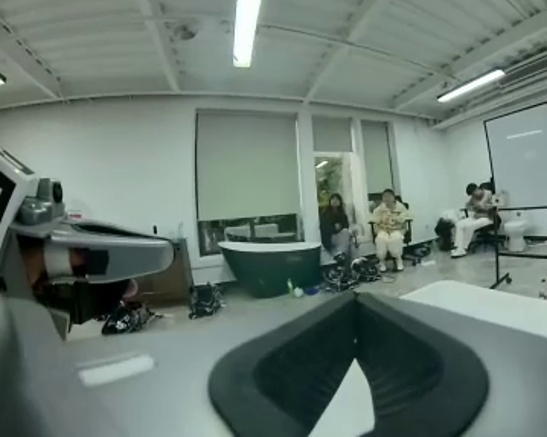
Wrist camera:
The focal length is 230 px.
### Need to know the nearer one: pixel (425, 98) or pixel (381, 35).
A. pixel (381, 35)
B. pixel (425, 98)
A

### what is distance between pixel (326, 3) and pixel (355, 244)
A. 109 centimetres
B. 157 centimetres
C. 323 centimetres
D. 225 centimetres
C

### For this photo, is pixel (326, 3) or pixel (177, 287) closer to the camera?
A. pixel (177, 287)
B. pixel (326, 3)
B

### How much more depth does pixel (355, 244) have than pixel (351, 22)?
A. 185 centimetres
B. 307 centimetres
A

